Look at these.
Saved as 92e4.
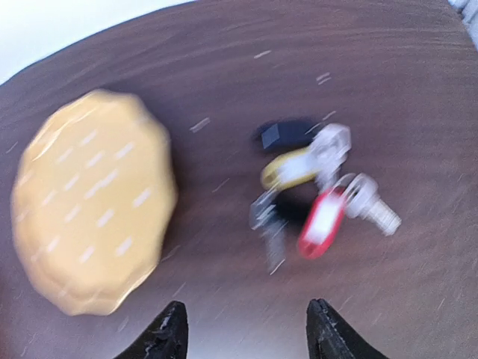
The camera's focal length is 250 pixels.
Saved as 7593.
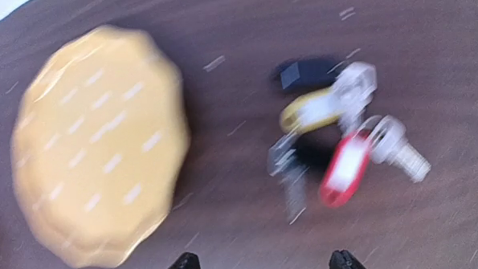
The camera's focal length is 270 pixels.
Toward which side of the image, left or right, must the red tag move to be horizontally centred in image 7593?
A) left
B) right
A)
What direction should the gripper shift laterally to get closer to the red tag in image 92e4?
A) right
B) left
A)
